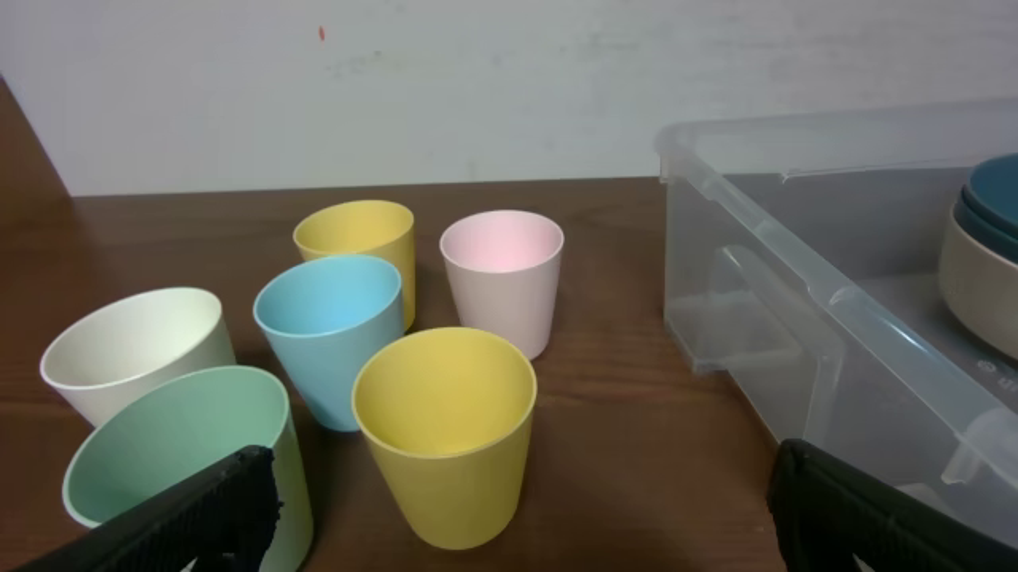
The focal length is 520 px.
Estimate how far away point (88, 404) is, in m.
0.23
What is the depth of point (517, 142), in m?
0.57
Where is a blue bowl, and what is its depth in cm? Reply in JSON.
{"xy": [991, 189], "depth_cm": 30.4}
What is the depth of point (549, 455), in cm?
28.4
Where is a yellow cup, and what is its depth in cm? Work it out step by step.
Position in the image: (447, 383)
Opposite edges: (413, 334), (508, 523)
Apparent span = √((508 - 413)² + (523 - 334)²) = 212 px
Physical span ≈ 9.8 cm
Distance = focal length × physical span / apparent span = 520 × 9.8 / 212 = 24.0 cm
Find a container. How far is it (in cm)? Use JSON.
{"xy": [853, 343], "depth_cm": 16.7}
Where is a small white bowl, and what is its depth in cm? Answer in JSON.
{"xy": [977, 270], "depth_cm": 29.9}
